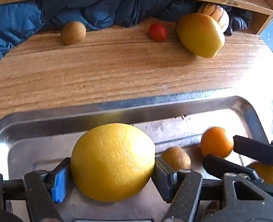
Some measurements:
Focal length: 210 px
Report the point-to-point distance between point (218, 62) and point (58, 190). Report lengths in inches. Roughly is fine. ~10 in.
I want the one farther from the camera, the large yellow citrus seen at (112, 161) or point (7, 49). Point (7, 49).
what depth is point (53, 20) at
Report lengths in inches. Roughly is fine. ~9 in.
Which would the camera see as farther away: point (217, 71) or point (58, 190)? Point (217, 71).
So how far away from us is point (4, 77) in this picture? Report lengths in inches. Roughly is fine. ~7 in.
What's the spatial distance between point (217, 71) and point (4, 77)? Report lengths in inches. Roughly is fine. ~10 in.
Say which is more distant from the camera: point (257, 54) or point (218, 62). Point (257, 54).
